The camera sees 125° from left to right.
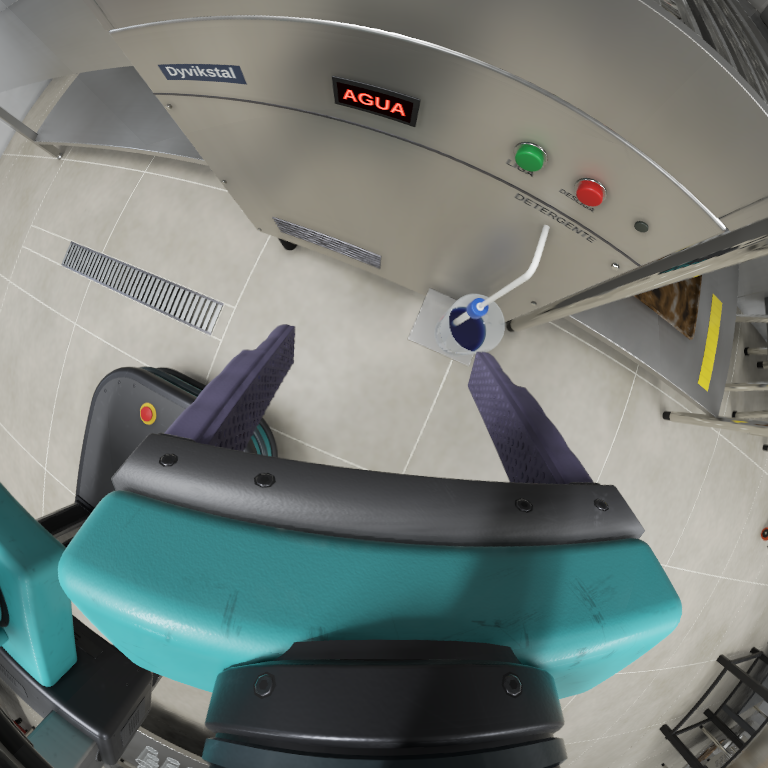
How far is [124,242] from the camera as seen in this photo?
2.953 ft

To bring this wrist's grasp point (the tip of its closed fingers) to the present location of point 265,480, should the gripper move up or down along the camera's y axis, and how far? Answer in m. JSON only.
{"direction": "down", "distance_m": 0.037}

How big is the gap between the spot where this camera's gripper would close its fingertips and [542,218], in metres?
0.25

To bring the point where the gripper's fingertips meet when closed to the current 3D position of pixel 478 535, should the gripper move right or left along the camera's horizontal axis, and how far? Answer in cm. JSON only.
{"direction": "right", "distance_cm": 1.9}

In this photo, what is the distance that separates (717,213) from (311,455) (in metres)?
0.96

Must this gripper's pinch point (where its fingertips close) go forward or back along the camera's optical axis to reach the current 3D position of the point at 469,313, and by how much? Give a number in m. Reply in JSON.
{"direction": "forward", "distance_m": 0.313}

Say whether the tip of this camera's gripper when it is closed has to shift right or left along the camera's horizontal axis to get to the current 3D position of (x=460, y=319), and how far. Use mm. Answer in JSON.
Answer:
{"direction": "right", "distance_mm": 134}

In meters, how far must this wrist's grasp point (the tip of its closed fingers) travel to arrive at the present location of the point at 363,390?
0.73

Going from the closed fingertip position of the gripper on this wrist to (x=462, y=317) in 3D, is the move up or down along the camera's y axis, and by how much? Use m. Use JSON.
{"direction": "up", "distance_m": 0.098}

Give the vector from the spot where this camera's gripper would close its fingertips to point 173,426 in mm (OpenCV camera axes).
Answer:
(-66, 30, -111)

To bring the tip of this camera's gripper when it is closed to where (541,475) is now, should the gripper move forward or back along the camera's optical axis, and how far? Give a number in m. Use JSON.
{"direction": "back", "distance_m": 0.098}

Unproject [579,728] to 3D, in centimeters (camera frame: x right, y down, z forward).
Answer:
(103.6, 182.5, 100.5)

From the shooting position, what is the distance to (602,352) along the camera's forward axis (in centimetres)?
96.4

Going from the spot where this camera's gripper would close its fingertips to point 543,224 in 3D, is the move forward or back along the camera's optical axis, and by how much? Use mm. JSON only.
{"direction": "forward", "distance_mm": 114}

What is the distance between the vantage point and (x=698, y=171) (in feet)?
0.47

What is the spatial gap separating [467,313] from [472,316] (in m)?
0.01

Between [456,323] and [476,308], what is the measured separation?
136mm

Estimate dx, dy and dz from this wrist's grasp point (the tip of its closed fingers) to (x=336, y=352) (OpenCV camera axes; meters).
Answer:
(-0.127, -0.068, 0.726)

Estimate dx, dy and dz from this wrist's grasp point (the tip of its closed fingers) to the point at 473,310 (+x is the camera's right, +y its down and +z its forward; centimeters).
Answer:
(13.2, -9.2, 29.5)

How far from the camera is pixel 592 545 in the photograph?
63 millimetres
